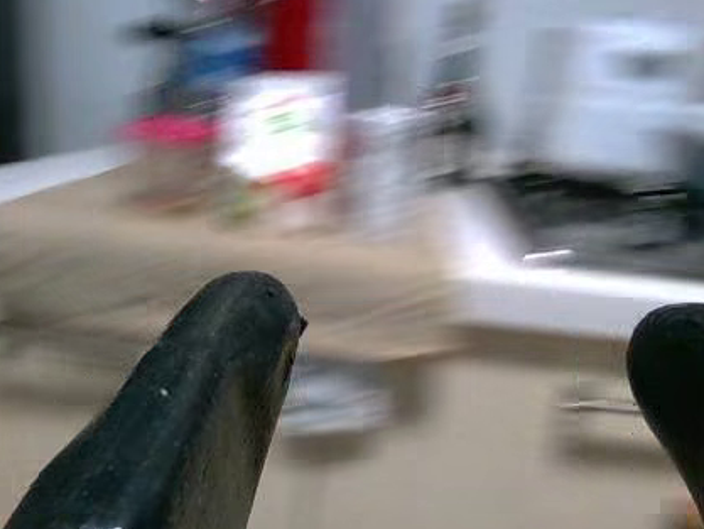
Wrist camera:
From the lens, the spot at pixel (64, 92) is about 98.9 cm away.
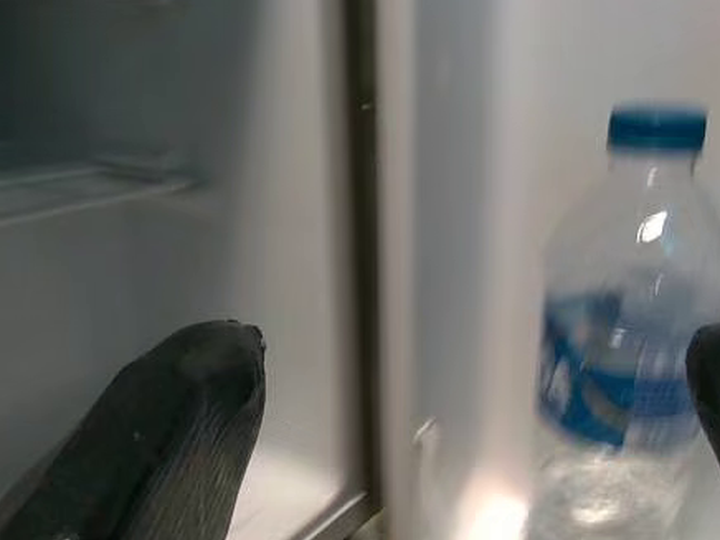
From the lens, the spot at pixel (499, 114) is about 26.1 cm away.
